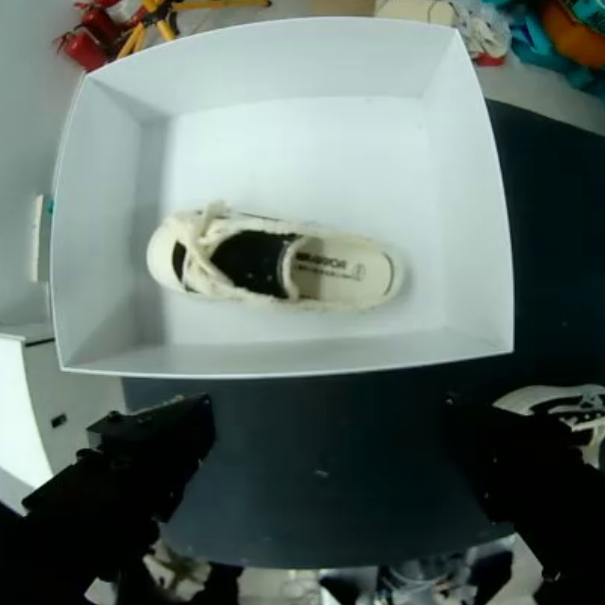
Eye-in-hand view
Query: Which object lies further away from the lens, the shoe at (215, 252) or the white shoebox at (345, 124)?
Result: the white shoebox
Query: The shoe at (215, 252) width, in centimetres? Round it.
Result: 7 cm
